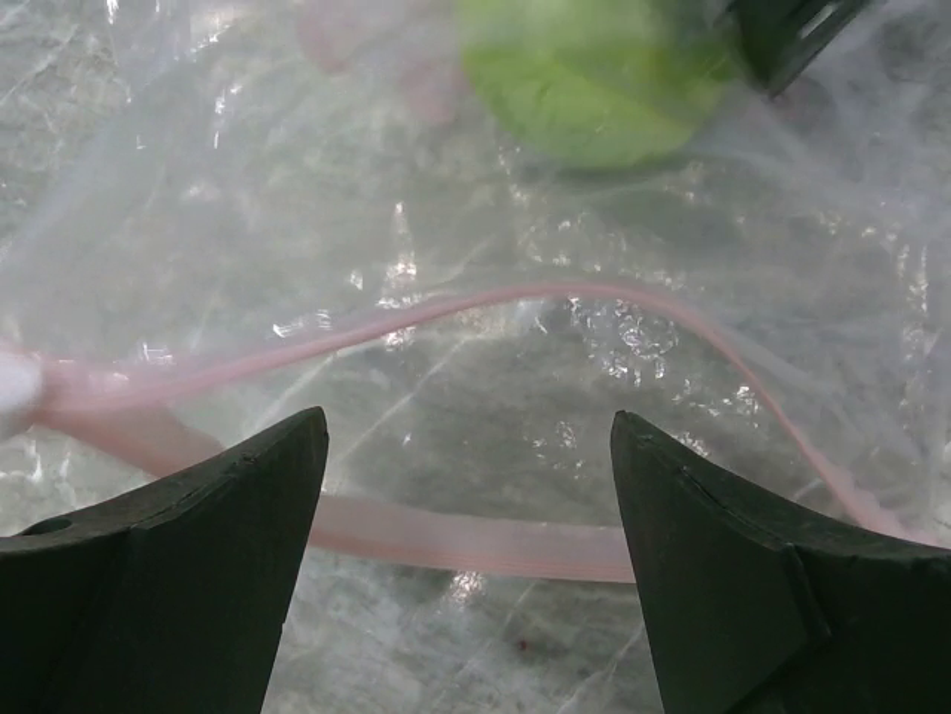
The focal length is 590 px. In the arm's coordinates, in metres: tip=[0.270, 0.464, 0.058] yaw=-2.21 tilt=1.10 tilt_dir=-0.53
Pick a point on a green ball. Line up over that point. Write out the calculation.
Green ball: at (599, 82)
Spot straight below the gripper: (499, 438)
Offset right in the image ~ 0.036 m
Offset up in the image ~ 0.120 m
Image right, in the arm's axes = (cos(yaw), sin(yaw)) = (cos(-2.21), sin(-2.21)) = (-0.597, -0.803)
Image up, in the arm's axes = (-sin(yaw), cos(yaw)) = (0.803, -0.597)
Move = offset right * image right + offset up * image up = 0.036 * (-0.597, -0.803) + 0.120 * (0.803, -0.597) = (0.075, -0.101) m
Goal = tip + move = (0.270, 0.464) + (0.075, -0.101) = (0.345, 0.363) m
Length of the move = sqrt(0.075**2 + (-0.101)**2) = 0.126 m
Lined up before moving (within 0.02 m)? 0.126 >= 0.02, so no
